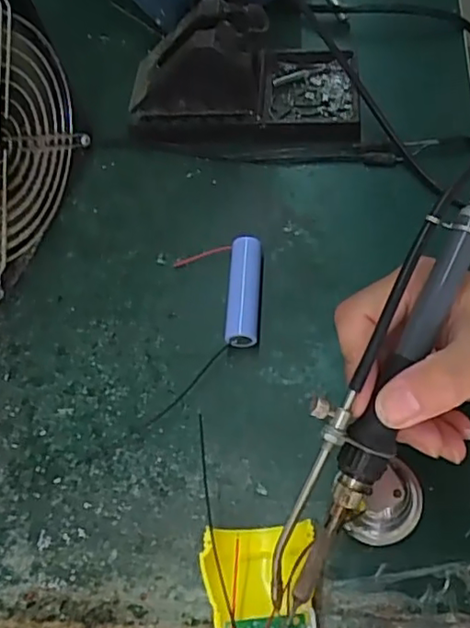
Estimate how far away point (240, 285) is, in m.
0.346
